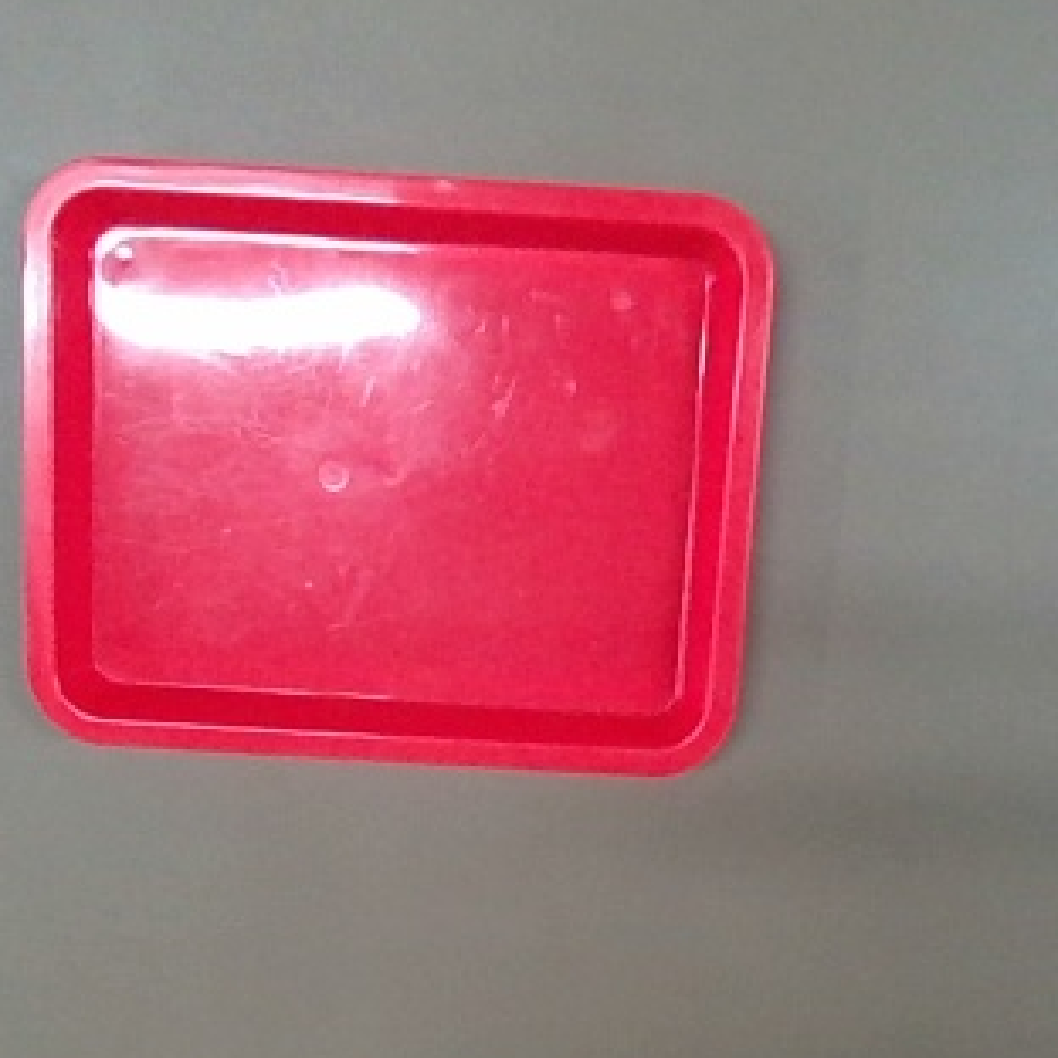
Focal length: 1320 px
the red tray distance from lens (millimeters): 621
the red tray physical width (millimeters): 329
